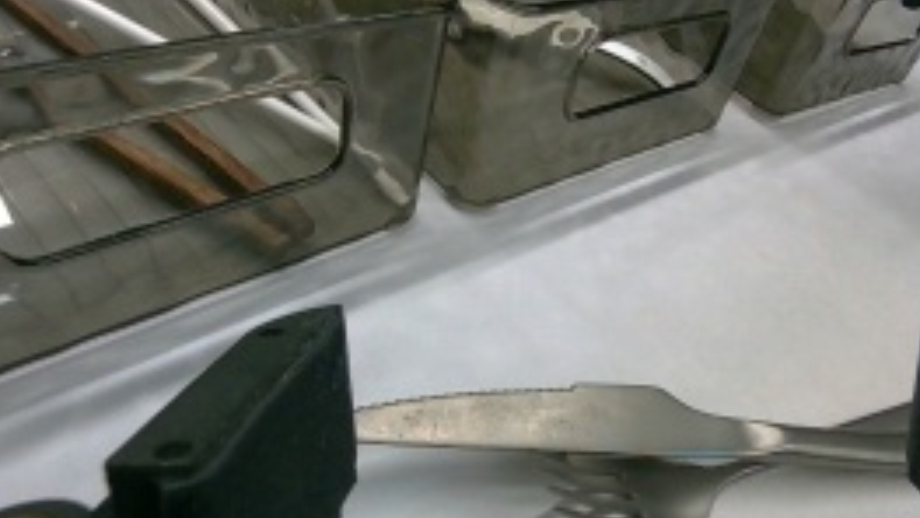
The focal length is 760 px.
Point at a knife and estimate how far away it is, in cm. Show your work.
Pixel: (631, 421)
Opposite edges: (632, 454), (636, 387)
Size in the image = sqrt((636 - 632)^2 + (454 - 387)^2) = 67 px
Real size: about 1.8 cm
Distance = focal length * real size / size in the image = 760 * 1.8 / 67 = 20.4 cm
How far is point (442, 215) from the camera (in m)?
0.257
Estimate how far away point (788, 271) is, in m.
0.288
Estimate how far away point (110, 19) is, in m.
0.264
